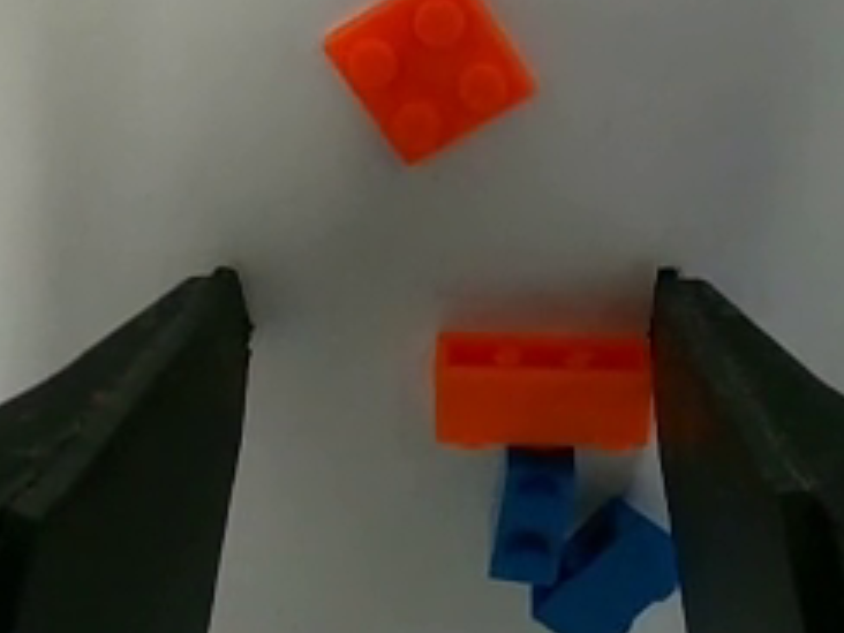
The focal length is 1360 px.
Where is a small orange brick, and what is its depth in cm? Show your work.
Location: (427, 60)
Opposite edges: (387, 1), (472, 128)
Apparent span = √((472 − 387)² + (128 − 1)²) = 153 px
Actual span ≈ 1.6 cm
Distance from the camera = focal length × actual span / apparent span = 1360 × 1.6 / 153 = 14.2 cm
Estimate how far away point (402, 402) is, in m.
0.16
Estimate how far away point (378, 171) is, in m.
0.14
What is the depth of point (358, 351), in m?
0.15
